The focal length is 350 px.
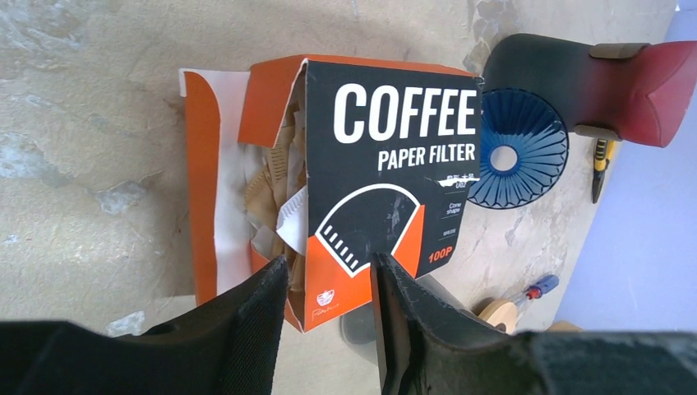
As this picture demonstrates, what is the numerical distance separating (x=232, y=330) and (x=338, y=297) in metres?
0.117

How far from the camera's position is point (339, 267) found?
7.19 inches

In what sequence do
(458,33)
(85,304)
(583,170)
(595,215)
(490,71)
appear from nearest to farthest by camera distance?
(85,304) < (458,33) < (490,71) < (583,170) < (595,215)

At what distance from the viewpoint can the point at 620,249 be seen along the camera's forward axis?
0.690 meters

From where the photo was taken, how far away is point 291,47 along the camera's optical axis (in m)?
0.189

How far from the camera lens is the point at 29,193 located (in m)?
0.137

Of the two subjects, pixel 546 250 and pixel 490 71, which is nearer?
pixel 490 71

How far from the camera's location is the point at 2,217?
134mm

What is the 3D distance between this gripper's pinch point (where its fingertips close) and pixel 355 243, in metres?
0.039

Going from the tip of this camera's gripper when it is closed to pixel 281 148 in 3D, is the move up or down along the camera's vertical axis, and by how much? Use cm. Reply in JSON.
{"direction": "up", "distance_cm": 4.8}

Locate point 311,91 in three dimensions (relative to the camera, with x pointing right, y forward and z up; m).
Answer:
(-0.017, 0.144, 0.044)

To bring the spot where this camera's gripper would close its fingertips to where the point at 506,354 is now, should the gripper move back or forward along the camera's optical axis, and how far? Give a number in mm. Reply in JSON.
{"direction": "back", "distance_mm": 111}

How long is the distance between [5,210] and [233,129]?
9.2 centimetres

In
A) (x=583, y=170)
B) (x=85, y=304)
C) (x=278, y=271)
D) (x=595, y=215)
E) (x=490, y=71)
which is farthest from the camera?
(x=595, y=215)

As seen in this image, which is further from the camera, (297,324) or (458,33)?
(458,33)

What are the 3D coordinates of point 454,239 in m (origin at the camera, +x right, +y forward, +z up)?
(0.071, 0.250, -0.027)

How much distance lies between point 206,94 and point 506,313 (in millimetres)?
452

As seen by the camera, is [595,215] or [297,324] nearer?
[297,324]

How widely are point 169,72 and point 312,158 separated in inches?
2.96

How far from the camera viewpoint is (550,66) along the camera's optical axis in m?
0.273

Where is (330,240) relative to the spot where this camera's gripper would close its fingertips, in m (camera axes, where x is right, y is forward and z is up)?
(-0.004, 0.026, 0.005)

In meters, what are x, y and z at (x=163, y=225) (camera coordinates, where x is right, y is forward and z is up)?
(-0.094, 0.174, -0.013)

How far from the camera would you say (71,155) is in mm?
142

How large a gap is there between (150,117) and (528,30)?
13.33 inches

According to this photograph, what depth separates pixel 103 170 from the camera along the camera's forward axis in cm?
15.1

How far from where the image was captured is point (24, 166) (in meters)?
0.134

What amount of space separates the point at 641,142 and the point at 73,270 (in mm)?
359
